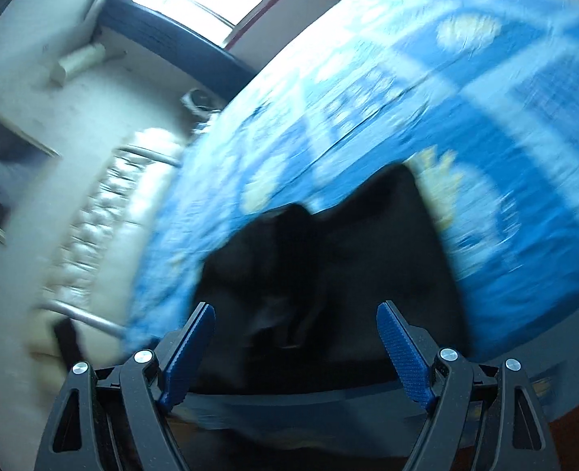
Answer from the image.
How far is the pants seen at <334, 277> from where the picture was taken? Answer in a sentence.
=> Seen from the camera, the pants seen at <334, 277> lies at a depth of 8.0 inches.
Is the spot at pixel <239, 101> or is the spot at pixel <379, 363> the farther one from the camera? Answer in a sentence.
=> Of the spot at pixel <239, 101> and the spot at pixel <379, 363>, the one sitting further away is the spot at pixel <239, 101>.
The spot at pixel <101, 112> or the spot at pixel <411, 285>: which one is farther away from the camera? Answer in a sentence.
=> Given the spot at pixel <101, 112> and the spot at pixel <411, 285>, the farther one from the lens is the spot at pixel <101, 112>.
